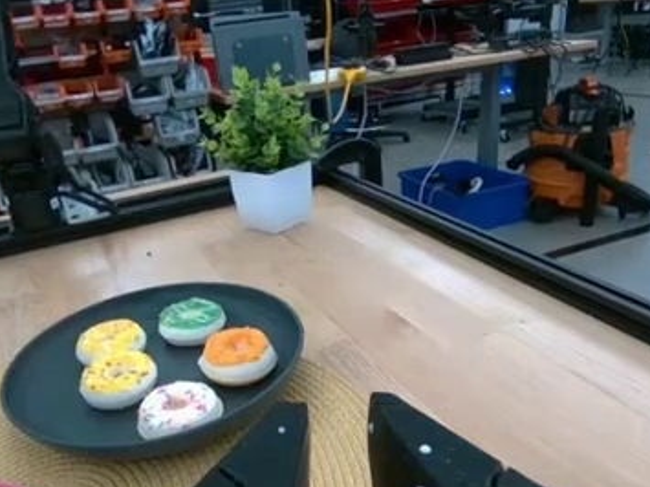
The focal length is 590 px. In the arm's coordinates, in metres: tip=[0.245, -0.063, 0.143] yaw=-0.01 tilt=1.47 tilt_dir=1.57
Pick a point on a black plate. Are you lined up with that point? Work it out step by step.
Black plate: at (44, 405)
Going straight down, the gripper lands: below the image
Offset right in the image ≈ -0.175 m
Offset up in the image ≈ 0.217 m
Image right, in the arm's axes = (cos(yaw), sin(yaw)) = (cos(-0.01), sin(-0.01)) = (1.000, -0.010)
Image up, in the arm's axes = (-sin(yaw), cos(yaw)) = (0.010, 1.000)
Move = offset right × image right + offset up × image up = -0.175 × (1.000, -0.010) + 0.217 × (0.010, 1.000) = (-0.173, 0.219) m
Target = tip + move = (0.245, -0.063) + (-0.173, 0.219) = (0.072, 0.156) m
Length of the move = √((-0.173)² + 0.219²) = 0.279 m
Lined up (within 0.02 m)? 0.279 ≥ 0.02, so no
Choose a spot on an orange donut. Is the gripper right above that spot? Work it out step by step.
Orange donut: at (235, 346)
Going straight down, the gripper lands: below the image
Offset right in the image ≈ -0.054 m
Offset up in the image ≈ 0.243 m
Image right, in the arm's axes = (cos(yaw), sin(yaw)) = (cos(-0.01), sin(-0.01)) = (1.000, -0.010)
Image up, in the arm's axes = (-sin(yaw), cos(yaw)) = (0.010, 1.000)
Move = offset right × image right + offset up × image up = -0.054 × (1.000, -0.010) + 0.243 × (0.010, 1.000) = (-0.052, 0.244) m
Target = tip + move = (0.245, -0.063) + (-0.052, 0.244) = (0.193, 0.181) m
Length of the move = √((-0.052)² + 0.244²) = 0.249 m
Lined up (within 0.02 m)? 0.249 ≥ 0.02, so no
